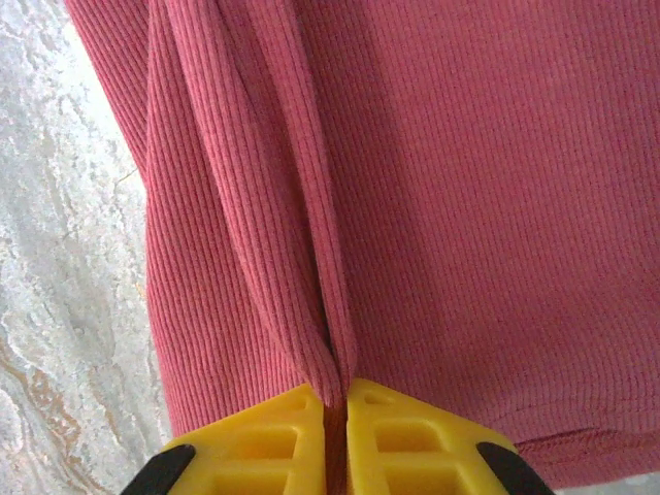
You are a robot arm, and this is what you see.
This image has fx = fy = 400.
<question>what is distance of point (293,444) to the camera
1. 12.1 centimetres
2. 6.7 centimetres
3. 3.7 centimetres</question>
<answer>2</answer>
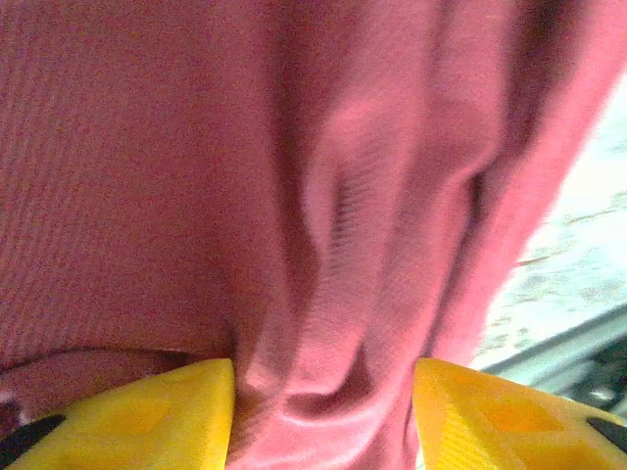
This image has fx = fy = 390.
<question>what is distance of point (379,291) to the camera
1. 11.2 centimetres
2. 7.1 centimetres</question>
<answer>1</answer>
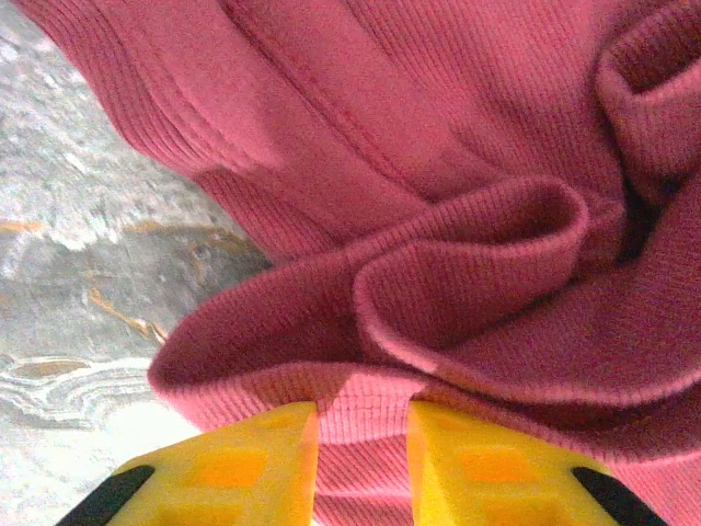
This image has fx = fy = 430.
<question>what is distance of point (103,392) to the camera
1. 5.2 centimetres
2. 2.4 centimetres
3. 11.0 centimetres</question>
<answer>3</answer>
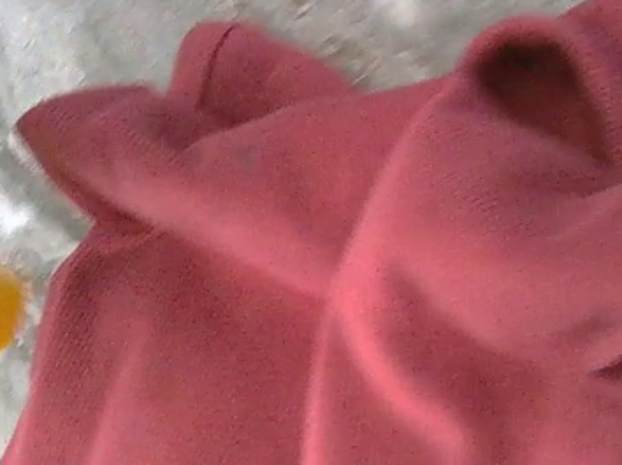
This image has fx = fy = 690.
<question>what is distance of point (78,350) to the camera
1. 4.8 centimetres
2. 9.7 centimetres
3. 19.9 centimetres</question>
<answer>3</answer>
